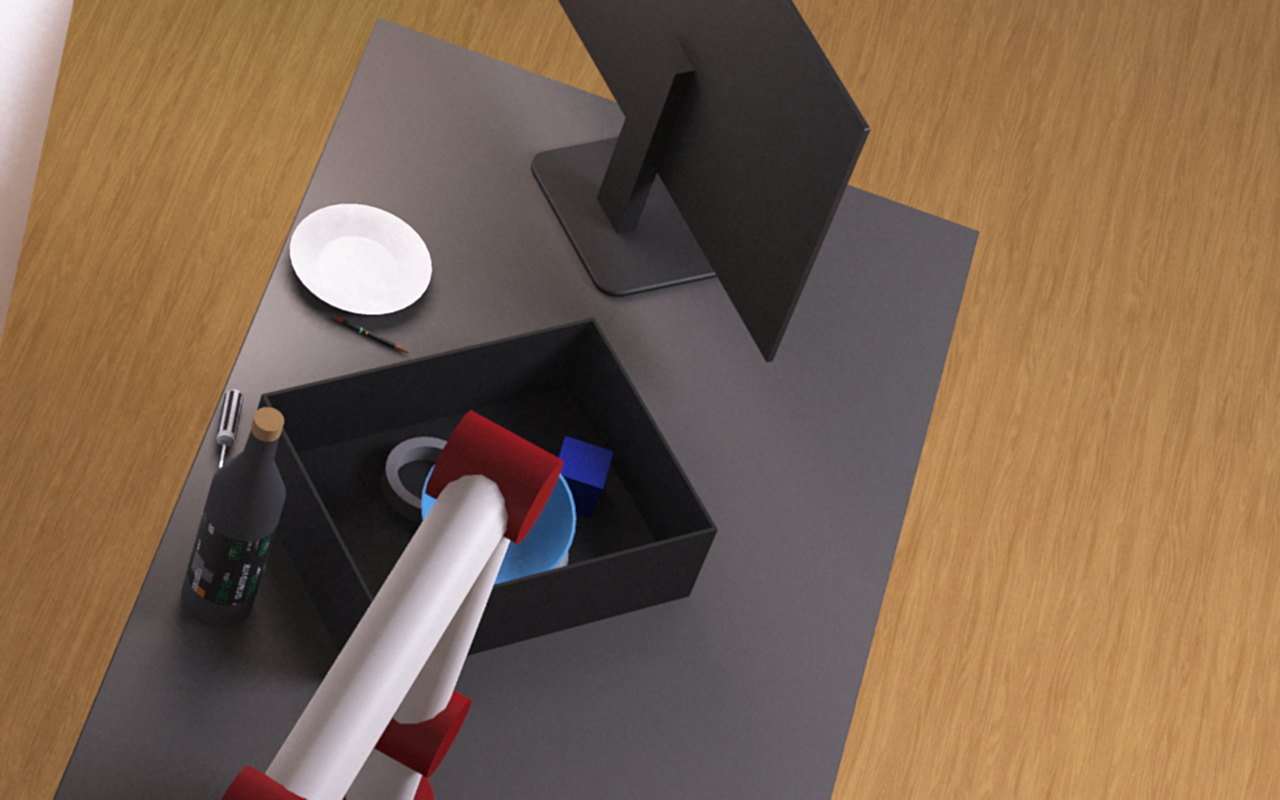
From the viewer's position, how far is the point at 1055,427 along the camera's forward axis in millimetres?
6287

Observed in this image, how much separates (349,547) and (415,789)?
35.6cm

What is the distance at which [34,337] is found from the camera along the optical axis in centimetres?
592.8

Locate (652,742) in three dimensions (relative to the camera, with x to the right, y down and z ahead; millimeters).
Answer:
(13, 357, 4564)

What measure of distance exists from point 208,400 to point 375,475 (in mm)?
1280

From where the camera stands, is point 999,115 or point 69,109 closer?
point 69,109

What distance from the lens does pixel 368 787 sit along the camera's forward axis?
433.7cm

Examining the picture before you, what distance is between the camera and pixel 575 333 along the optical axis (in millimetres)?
4755

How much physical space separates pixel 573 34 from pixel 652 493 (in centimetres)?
194.9

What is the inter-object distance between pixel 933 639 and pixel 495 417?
1.358 meters

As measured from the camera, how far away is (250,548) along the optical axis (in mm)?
4420

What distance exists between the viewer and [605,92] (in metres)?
6.488

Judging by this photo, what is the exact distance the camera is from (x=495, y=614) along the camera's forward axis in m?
4.532

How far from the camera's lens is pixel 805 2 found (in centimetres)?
671.6

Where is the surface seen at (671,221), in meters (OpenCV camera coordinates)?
(0.036, -0.205, 5.026)

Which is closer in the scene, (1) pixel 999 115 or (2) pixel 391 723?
(2) pixel 391 723

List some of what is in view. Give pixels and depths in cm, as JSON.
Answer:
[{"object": "block", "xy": [584, 473], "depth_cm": 469.5}, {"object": "pencil", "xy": [368, 334], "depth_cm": 481.2}]

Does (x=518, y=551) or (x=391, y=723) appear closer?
(x=391, y=723)
